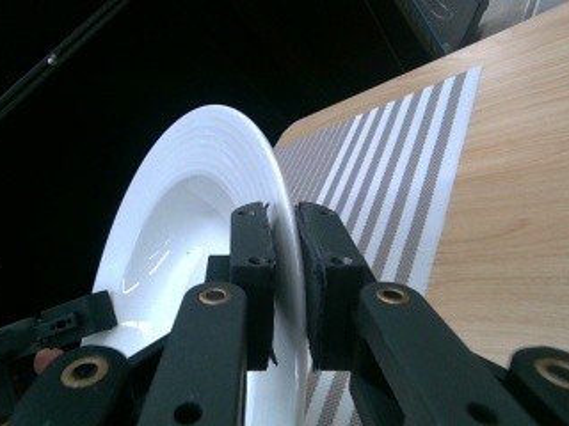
Query: what depth is the point at (123, 112) at
1) 548 mm
2) 1053 mm
3) 2023 mm
4) 285 mm
Result: 2) 1053 mm
Query: I'm trying to figure out if the point at (294, 43) or the point at (495, 18) is closer to the camera. Which?
1) the point at (294, 43)
2) the point at (495, 18)
Result: 1) the point at (294, 43)
Query: does the point at (493, 279) sit further than 100 mm away from the lens
1) No
2) Yes
Result: 2) Yes
Query: So how far away from us is the point at (178, 197) in this picture?
1) 347 mm
2) 201 mm
3) 598 mm
4) 1030 mm
Result: 2) 201 mm
